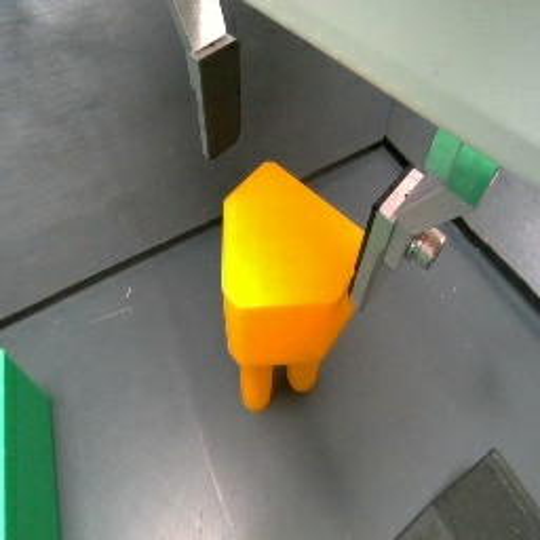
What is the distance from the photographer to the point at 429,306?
24.9 centimetres

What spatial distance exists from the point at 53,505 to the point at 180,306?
0.373 feet

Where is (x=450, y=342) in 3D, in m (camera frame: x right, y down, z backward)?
(0.134, 0.038, -0.235)

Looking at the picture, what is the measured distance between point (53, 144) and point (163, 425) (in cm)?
16.4

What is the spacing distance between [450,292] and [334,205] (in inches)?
4.27

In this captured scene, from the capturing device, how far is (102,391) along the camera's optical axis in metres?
0.213

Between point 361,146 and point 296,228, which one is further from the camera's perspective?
point 361,146

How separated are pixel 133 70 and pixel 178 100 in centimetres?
3.4

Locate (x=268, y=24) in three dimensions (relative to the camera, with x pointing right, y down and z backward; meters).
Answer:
(0.004, -0.149, -0.263)

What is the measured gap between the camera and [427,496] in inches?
7.41

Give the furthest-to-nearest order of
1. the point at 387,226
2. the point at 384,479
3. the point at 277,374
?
the point at 277,374, the point at 384,479, the point at 387,226

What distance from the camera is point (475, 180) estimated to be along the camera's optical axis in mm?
85

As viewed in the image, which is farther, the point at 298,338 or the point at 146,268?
the point at 146,268

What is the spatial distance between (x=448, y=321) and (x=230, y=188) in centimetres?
18.6

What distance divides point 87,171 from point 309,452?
0.689ft

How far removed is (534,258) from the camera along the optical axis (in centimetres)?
24.7

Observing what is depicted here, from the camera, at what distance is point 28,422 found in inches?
6.89

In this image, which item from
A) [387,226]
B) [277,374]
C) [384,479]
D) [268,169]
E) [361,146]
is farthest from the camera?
[361,146]

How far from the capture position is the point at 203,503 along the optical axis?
0.185 metres

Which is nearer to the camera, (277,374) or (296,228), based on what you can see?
(296,228)

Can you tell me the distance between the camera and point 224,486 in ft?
0.620

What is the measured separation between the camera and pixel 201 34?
0.134 m

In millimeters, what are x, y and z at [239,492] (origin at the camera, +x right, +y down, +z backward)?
(-14, 94, -188)
